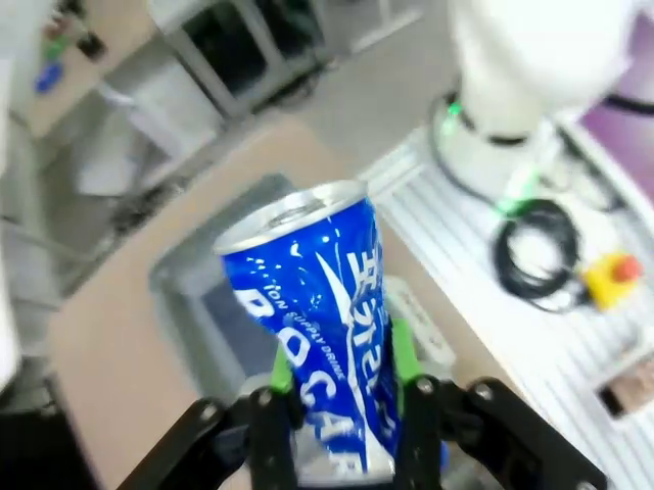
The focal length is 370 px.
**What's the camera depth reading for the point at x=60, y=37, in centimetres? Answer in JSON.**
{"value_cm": 117.8}

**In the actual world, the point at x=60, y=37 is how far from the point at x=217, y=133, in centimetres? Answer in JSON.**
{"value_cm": 95.6}

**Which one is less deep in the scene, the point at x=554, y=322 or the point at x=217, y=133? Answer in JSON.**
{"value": "point at x=554, y=322"}

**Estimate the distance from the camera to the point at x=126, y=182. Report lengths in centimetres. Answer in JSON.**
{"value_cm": 160.0}

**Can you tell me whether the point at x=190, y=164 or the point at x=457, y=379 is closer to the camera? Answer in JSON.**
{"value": "point at x=457, y=379"}

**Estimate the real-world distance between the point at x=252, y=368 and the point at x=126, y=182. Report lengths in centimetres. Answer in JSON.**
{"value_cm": 155.1}

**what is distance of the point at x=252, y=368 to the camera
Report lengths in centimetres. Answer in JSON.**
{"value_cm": 42.5}

